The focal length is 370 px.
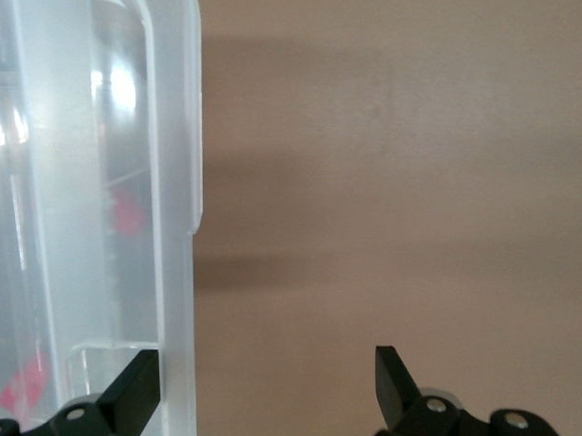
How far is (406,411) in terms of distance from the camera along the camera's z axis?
0.109 meters

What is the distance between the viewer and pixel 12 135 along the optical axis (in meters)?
0.238

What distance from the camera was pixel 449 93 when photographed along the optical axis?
29.3 centimetres

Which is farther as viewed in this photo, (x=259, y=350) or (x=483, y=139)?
(x=259, y=350)

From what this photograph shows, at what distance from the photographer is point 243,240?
1.037ft

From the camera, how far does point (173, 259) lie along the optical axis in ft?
0.528

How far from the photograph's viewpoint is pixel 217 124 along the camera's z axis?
0.295 m

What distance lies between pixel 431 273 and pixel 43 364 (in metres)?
0.317

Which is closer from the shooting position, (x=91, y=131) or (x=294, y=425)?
(x=91, y=131)

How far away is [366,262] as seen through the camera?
0.322 metres

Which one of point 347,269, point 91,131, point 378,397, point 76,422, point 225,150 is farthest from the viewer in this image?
point 347,269

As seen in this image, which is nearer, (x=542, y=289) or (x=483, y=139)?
(x=483, y=139)

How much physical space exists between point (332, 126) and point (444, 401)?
0.760 feet

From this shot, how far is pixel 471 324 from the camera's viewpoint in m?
0.336

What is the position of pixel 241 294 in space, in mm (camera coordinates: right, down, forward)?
(-45, 69, 327)

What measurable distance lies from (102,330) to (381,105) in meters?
0.273

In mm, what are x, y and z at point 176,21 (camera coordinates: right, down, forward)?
(-52, -89, 163)

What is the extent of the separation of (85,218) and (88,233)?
11 mm

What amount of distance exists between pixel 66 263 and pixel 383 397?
0.763 feet

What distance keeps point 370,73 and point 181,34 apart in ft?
0.561

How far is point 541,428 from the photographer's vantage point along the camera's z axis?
0.299ft

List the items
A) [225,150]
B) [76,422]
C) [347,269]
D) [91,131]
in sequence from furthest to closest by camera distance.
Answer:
[347,269] > [225,150] > [91,131] > [76,422]

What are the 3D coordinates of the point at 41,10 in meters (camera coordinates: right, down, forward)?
(-0.156, -0.130, 0.229)
